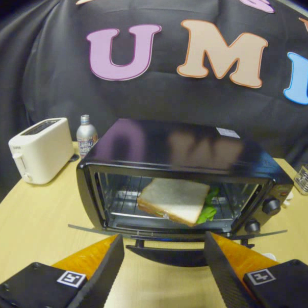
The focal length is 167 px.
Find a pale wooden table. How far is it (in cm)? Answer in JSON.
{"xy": [41, 216], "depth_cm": 29.9}
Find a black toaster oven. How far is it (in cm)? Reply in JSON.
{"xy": [184, 178], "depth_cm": 20.3}
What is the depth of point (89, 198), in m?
0.219
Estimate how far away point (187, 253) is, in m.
0.276
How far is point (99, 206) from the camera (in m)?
0.239
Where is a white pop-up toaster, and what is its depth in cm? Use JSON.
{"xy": [41, 150], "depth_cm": 35.9}
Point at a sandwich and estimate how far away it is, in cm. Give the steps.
Position in the image: (176, 201)
Edges: (144, 188), (215, 211)
Apparent span = sqrt((215 - 144)^2 + (211 - 188)^2) = 75 px
Physical span: about 12.5 cm
Depth = focal length * physical span / apparent span = 167 * 12.5 / 75 = 27.8 cm
